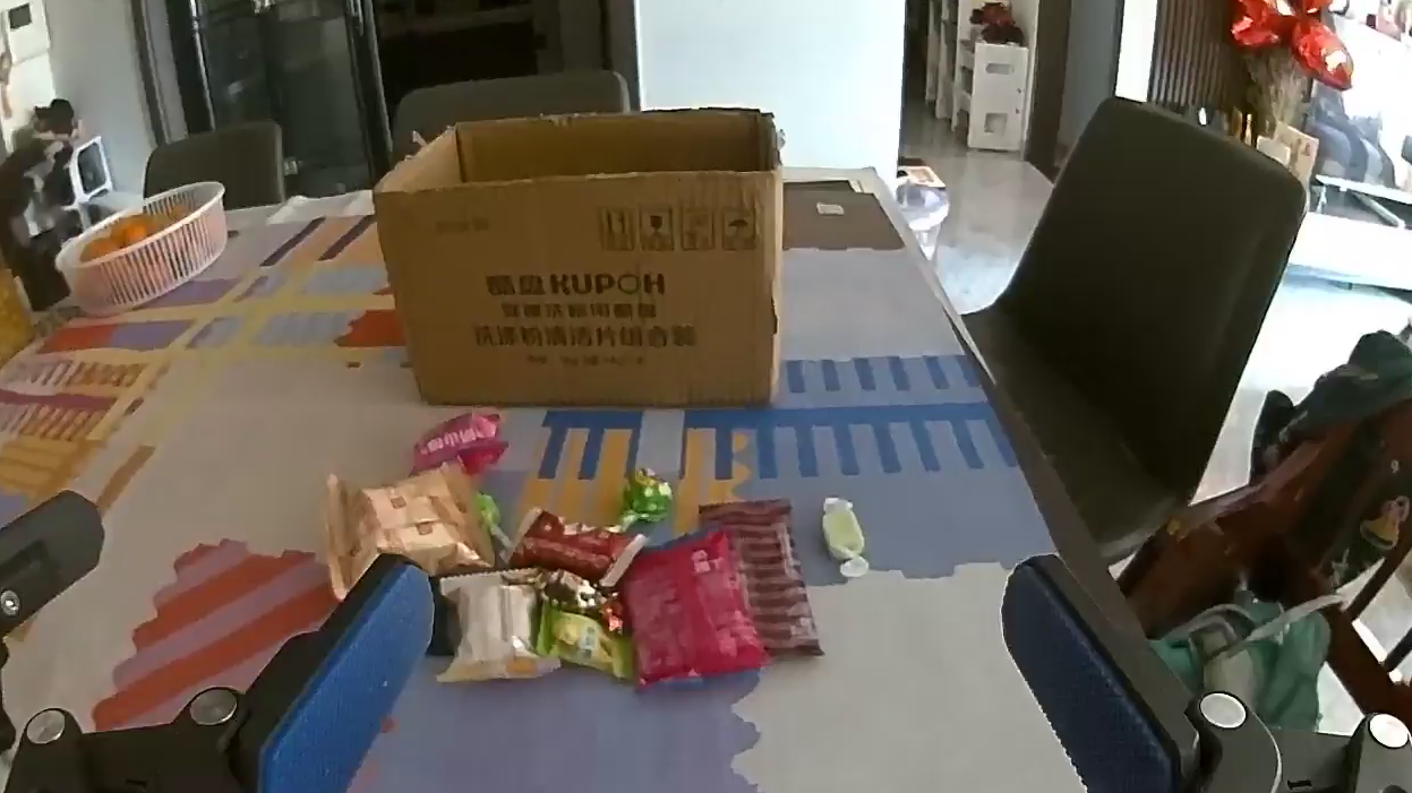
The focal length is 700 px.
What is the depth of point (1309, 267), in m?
2.189
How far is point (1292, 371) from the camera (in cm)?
163.5
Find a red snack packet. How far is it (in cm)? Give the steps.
Position in the image: (685, 591)
Edge pixels: (628, 622), (746, 597)
Size in the image = sqrt((746 - 628)**2 + (622 - 597)**2) = 121 px
Physical size ~ 5.1 cm
Depth = focal length * physical size / size in the image = 700 * 5.1 / 121 = 29.5 cm
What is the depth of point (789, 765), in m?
0.233
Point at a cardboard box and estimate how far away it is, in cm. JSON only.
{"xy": [591, 259], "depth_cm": 37.0}
